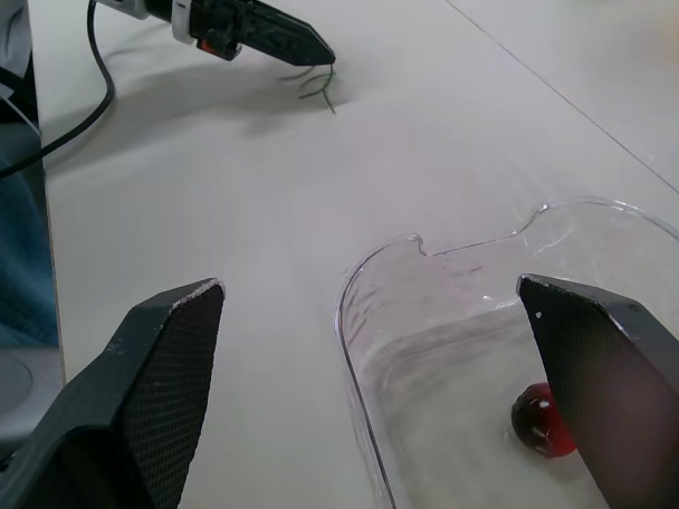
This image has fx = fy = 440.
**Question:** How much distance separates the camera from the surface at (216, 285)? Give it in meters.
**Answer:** approx. 0.096 m

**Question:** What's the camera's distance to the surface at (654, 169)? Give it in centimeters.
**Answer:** approx. 30.6 cm

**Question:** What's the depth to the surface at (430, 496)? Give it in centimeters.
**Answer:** approx. 19.5 cm

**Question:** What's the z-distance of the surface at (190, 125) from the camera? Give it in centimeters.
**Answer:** approx. 33.6 cm

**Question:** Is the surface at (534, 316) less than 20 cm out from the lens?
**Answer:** yes

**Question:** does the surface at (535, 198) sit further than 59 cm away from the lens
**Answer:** no

